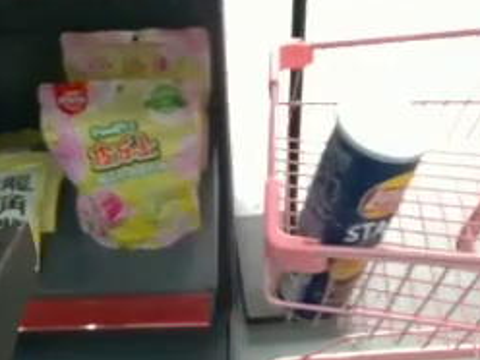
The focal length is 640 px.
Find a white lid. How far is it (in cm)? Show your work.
Location: (380, 122)
Edge pixels: (341, 131), (422, 131)
Size in pixels = 422 - 341 = 81 px
Physical size ≈ 5.5 cm
Distance from the camera = focal length × physical size / size in pixels = 640 × 5.5 / 81 = 43.5 cm
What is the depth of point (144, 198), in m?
0.722
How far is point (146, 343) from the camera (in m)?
1.138
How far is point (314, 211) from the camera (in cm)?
48.2
